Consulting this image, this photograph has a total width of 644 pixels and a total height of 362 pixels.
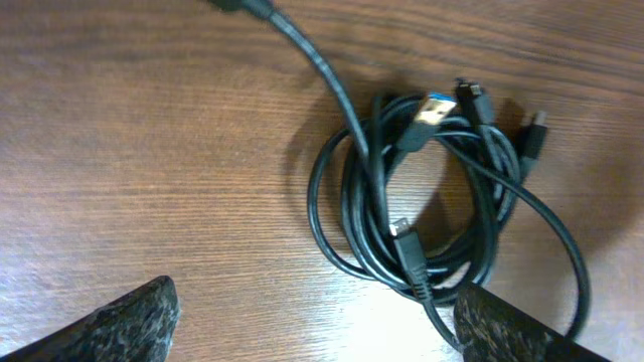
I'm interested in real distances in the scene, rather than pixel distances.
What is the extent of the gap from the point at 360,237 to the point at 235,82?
0.332 feet

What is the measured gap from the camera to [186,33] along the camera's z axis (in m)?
0.153

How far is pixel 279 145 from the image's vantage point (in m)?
0.174

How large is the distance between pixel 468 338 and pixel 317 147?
0.118 metres

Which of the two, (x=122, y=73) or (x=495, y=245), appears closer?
(x=122, y=73)

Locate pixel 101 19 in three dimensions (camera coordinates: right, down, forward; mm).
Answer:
(-99, -72, 143)

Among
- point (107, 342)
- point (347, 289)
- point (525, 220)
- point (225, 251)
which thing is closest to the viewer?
point (107, 342)

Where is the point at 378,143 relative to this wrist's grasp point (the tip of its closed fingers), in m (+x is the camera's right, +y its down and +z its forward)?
(0.028, -0.052, 0.063)

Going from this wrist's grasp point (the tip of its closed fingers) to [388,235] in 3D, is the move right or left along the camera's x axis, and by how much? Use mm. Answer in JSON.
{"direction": "right", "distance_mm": 36}

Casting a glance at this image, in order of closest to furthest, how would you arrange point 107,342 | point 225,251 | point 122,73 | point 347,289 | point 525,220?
point 107,342 → point 122,73 → point 225,251 → point 347,289 → point 525,220

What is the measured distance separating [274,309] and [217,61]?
13.9cm

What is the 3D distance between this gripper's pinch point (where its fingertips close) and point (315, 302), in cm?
10.9

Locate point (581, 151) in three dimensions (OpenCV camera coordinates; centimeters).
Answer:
(18.3, -2.2, 22.9)

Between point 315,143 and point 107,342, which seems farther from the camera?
point 315,143

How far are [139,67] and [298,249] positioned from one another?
0.122m

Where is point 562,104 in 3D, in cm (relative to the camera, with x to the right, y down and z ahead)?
(16.1, -5.2, 21.7)

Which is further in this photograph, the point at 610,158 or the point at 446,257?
the point at 610,158

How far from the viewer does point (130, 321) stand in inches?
2.78

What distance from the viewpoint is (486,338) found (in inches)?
3.15

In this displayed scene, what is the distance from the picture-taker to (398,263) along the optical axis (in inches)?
6.88

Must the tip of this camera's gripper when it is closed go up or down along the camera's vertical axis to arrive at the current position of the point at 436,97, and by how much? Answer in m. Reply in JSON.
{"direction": "up", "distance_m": 0.069}

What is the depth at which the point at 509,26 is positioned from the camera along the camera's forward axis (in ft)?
0.644

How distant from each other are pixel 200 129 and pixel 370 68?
96 millimetres

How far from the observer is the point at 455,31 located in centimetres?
18.8

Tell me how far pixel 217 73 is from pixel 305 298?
0.134m

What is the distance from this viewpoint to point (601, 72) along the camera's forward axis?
8.69 inches

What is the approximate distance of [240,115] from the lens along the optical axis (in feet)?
0.545
